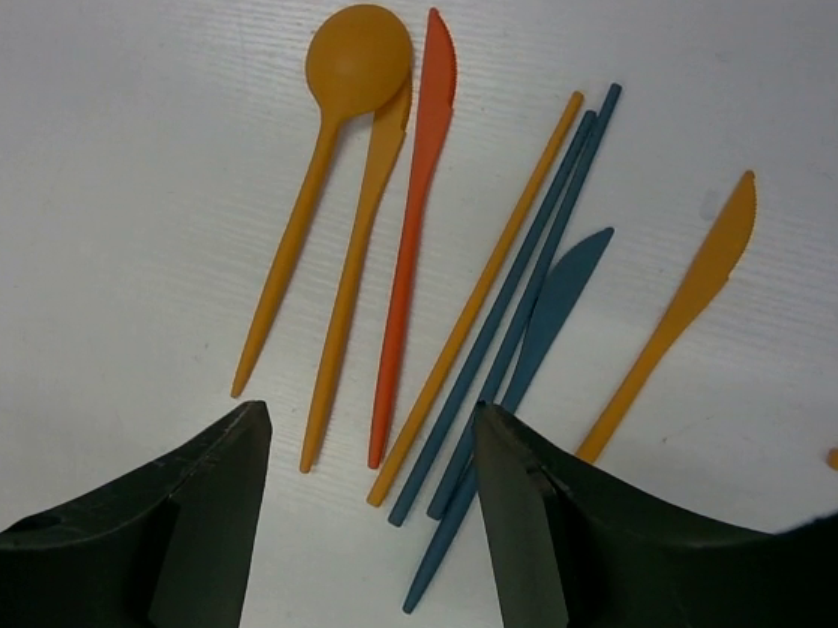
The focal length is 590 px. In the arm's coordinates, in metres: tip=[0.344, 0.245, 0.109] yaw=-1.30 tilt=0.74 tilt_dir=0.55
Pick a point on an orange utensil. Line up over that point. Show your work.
Orange utensil: at (438, 77)
Going straight down, the gripper lands at: (432, 347)
Offset right in the image ≈ 0.003 m
Offset up in the image ≈ 0.107 m
Image right, in the arm's axes = (cos(yaw), sin(yaw)) = (cos(-1.30), sin(-1.30)) = (0.267, -0.964)
Image up, in the arm's axes = (-sin(yaw), cos(yaw)) = (0.964, 0.267)
Move = offset right × image right + offset up × image up = 0.003 × (0.267, -0.964) + 0.107 × (0.964, 0.267) = (0.104, 0.026) m
New position = tip + move = (0.344, 0.245) + (0.104, 0.026) = (0.448, 0.271) m
Length of the move = √(0.104² + 0.026²) = 0.107 m
Lined up to begin with (within 0.02 m)? 0.107 ≥ 0.02, so no
